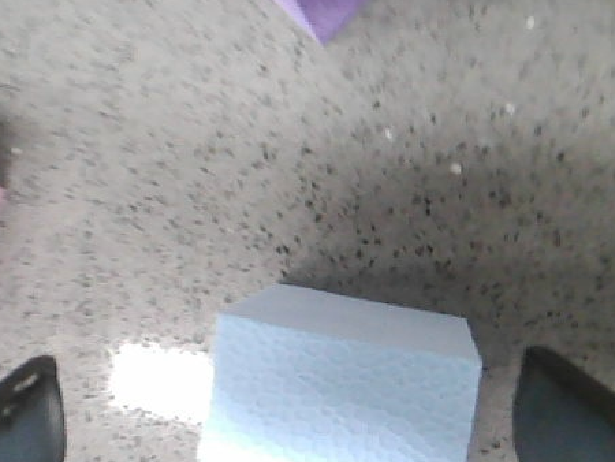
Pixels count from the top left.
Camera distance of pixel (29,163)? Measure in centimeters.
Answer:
About 22.5 centimeters
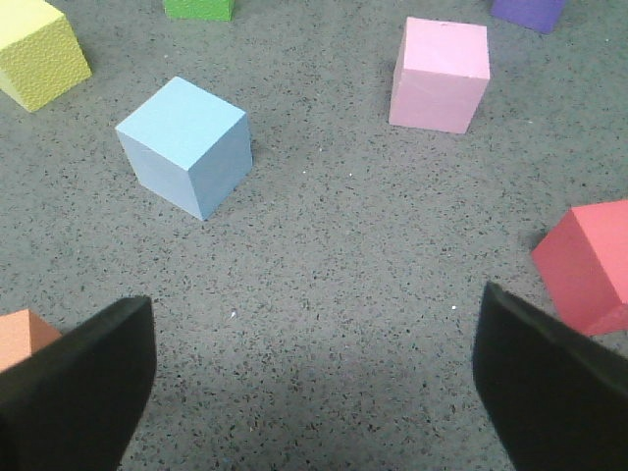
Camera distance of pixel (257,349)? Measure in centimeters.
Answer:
About 29.5 centimeters
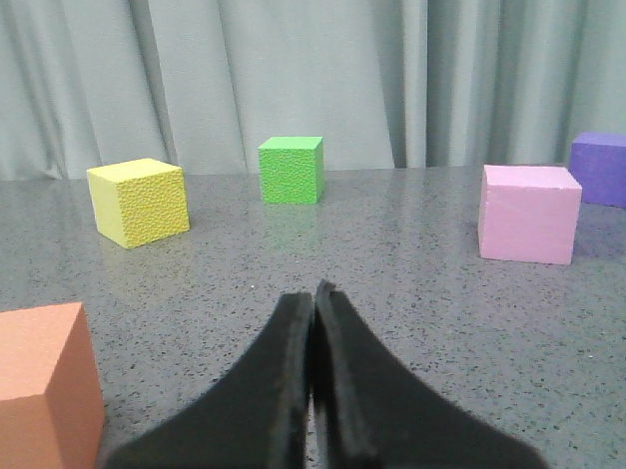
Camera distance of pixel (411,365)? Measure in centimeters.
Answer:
About 26.2 centimeters
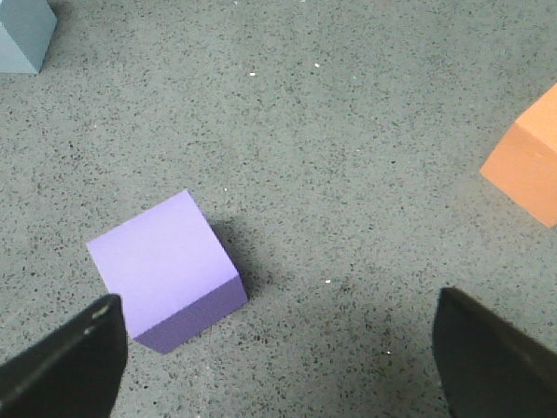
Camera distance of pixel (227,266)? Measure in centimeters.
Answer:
About 24.2 centimeters
